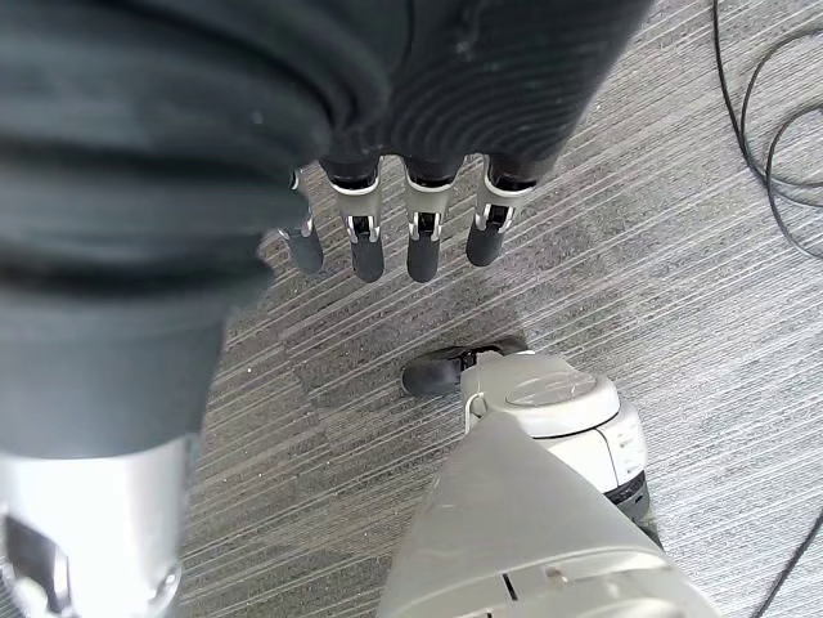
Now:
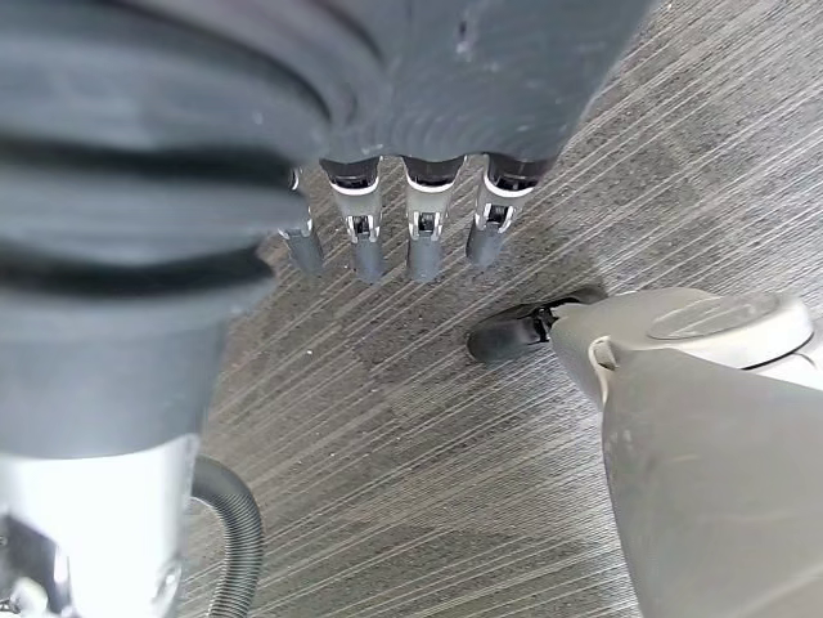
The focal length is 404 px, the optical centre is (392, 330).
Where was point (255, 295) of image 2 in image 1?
on the gripper
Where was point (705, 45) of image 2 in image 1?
[624, 144]
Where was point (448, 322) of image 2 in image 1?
[387, 355]
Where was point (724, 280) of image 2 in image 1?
[623, 344]
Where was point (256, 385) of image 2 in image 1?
hidden
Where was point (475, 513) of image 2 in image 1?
[393, 541]
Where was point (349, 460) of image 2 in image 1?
[276, 481]
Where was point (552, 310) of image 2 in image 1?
[477, 355]
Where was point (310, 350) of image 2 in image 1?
[250, 368]
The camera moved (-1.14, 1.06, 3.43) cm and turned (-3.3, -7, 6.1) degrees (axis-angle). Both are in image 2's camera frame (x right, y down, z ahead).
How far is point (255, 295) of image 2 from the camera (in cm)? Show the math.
In image 1: it moves with the camera, so can't triangulate
Depth: about 7.3 cm
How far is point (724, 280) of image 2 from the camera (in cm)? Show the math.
In image 1: (623, 344)
Lens distortion: small
With the camera's turn undone = (623, 344) rotated by (3.3, 7, -6.1) degrees = (693, 291)
Shift in x = 693 - 724 = -31 px
Pixels from centre = 693 - 392 = 301 px
Depth = (focal length * move right - pixels from centre * move ahead) / shift = (404 * (-1.14) - 301 * 3.43) / (-31) = (-460.56 - 1032.43) / (-31) = -1492.99 / (-31) = 48.2 cm
